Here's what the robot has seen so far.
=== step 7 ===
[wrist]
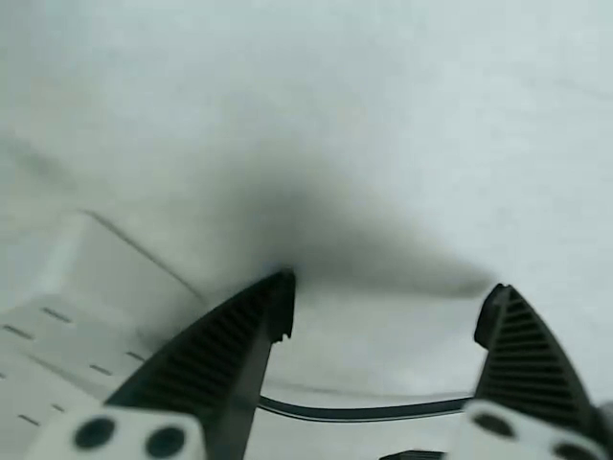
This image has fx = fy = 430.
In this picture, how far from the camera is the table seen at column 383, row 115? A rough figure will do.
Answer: Around 4 inches.
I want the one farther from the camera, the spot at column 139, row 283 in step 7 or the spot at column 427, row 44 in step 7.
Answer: The spot at column 139, row 283 in step 7 is further.
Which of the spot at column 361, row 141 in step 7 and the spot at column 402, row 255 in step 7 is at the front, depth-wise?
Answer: The spot at column 361, row 141 in step 7.
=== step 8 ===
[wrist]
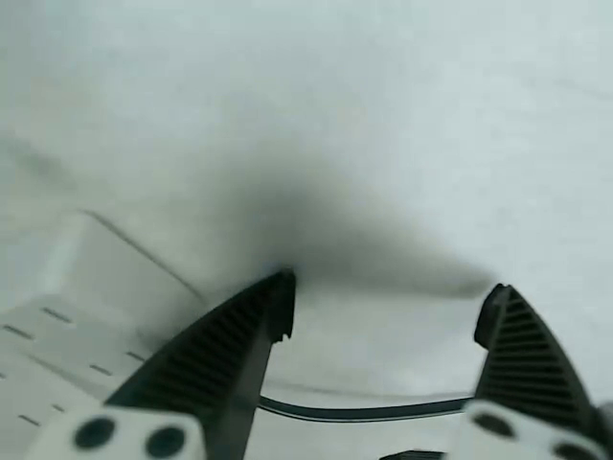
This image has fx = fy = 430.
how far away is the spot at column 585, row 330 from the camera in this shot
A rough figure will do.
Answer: Its depth is about 6 inches.
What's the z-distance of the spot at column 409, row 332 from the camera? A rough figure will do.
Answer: 6 inches, roughly.
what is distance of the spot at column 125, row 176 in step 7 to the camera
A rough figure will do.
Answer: It's about 4 inches away.
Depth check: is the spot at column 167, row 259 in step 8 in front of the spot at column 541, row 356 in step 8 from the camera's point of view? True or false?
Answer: false
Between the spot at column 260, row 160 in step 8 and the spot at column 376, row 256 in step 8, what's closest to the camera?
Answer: That's the spot at column 260, row 160 in step 8.
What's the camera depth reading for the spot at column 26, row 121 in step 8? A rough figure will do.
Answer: It's about 4 inches away.
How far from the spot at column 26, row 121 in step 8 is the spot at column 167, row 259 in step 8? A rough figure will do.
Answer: It's about 2 inches.
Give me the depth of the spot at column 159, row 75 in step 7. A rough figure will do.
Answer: 3 inches or so.
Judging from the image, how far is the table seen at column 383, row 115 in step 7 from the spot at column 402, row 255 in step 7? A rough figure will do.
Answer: Around 2 inches, point to point.
